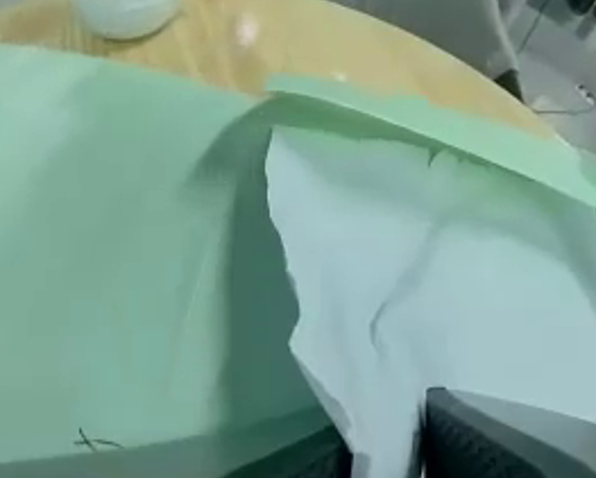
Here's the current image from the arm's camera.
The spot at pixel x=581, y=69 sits 1.754 m from the camera.
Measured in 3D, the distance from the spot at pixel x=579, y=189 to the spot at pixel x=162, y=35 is 0.251 m.
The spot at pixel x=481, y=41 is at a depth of 0.487 m.
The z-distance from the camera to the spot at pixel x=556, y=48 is 1.769 m.
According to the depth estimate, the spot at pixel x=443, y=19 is 0.534 m from the camera.
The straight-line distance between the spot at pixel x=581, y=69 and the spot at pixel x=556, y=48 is 0.264 m.
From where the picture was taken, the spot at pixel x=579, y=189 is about 0.124 m away.
